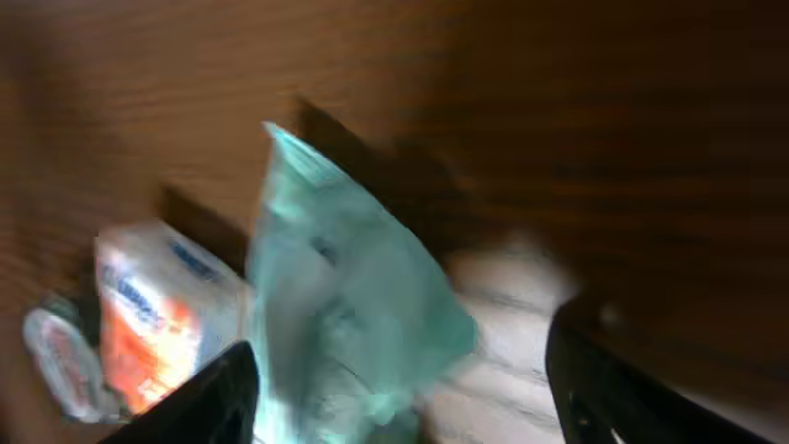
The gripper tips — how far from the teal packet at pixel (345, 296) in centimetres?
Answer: 2.5
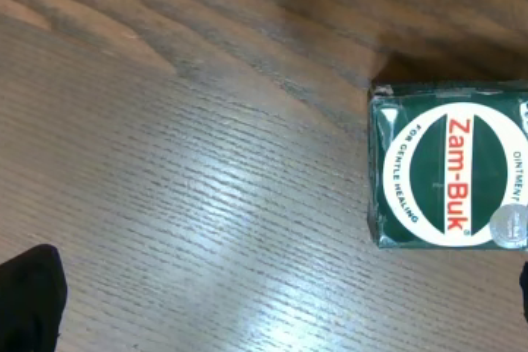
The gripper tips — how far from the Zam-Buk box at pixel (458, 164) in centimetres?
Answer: 10.2
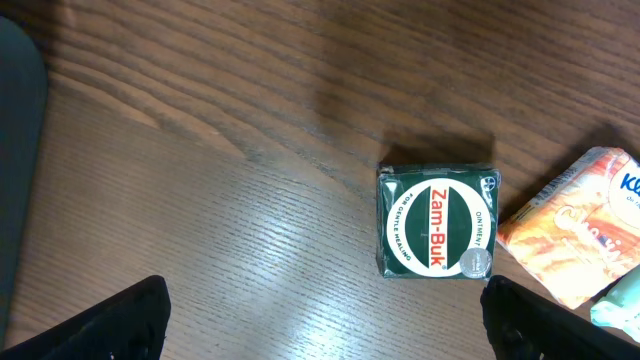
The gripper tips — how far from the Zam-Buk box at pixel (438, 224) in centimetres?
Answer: 10.1
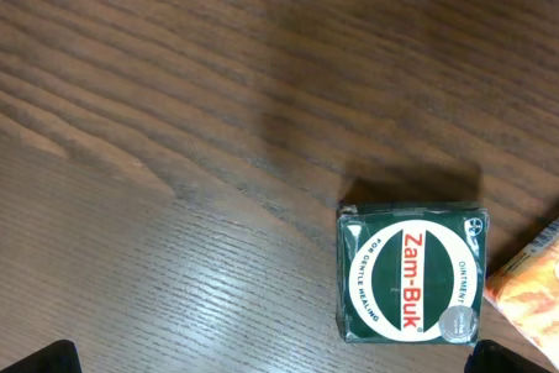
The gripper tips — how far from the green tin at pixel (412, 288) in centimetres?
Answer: 10.2
